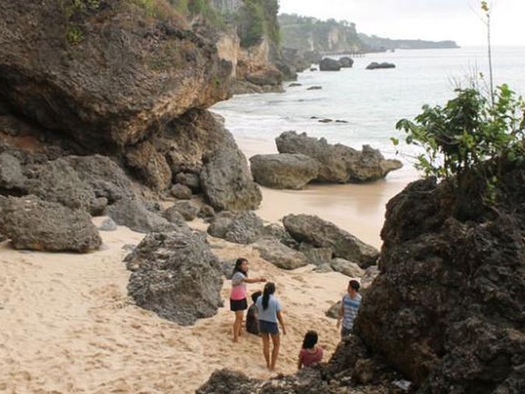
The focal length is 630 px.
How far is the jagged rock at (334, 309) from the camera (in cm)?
1050.0
